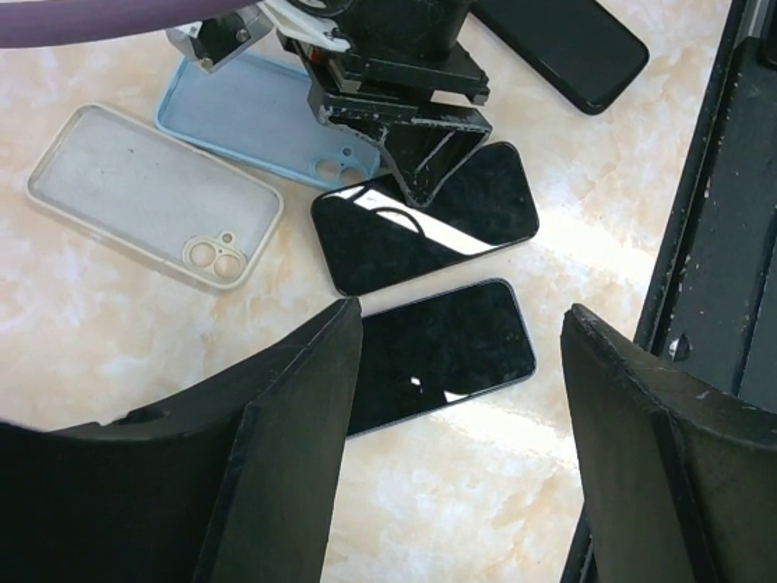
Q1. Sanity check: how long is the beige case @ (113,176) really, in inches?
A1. 6 inches

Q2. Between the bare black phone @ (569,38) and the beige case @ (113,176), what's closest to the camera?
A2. The beige case

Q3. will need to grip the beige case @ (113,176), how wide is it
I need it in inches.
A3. 3 inches

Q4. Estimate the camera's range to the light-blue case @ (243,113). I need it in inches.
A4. 15 inches

